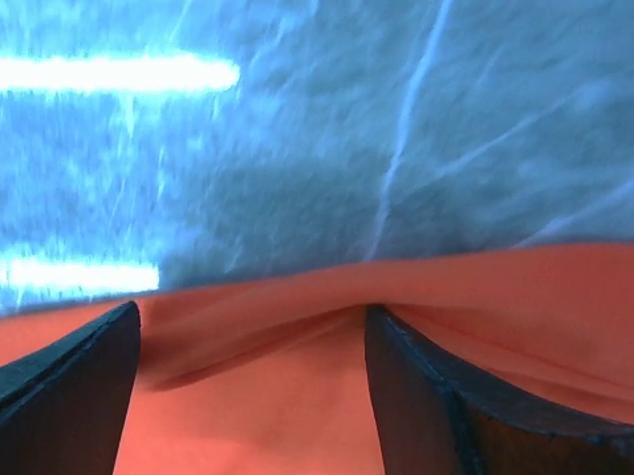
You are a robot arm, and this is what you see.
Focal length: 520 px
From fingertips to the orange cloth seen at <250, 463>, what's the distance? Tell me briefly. From the end effector fingertips to the orange cloth seen at <250, 463> it is 0.061 meters.
